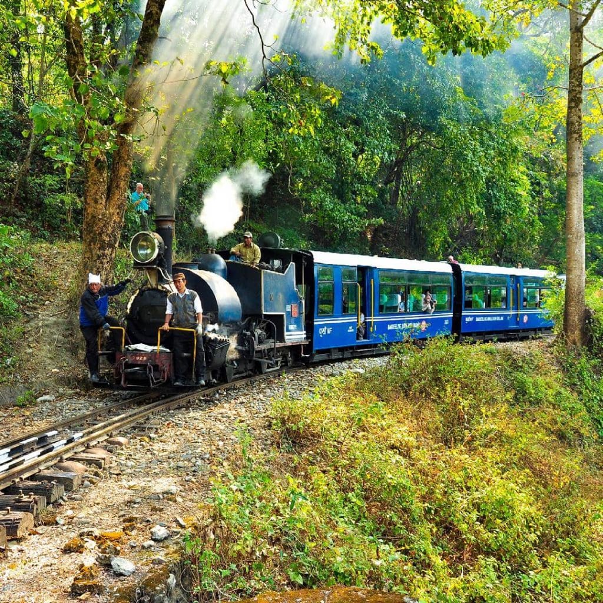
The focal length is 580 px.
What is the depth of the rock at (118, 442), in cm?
630.9
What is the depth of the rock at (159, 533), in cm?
411.3
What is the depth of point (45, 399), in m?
8.63
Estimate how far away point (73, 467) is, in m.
5.34
